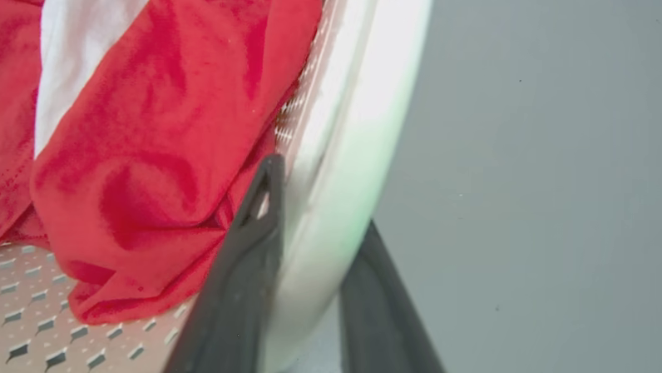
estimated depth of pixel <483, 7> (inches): 18.1
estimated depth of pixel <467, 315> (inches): 17.4
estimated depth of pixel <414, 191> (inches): 17.3
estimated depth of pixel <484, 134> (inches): 18.0
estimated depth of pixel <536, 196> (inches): 18.4
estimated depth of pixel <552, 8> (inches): 18.8
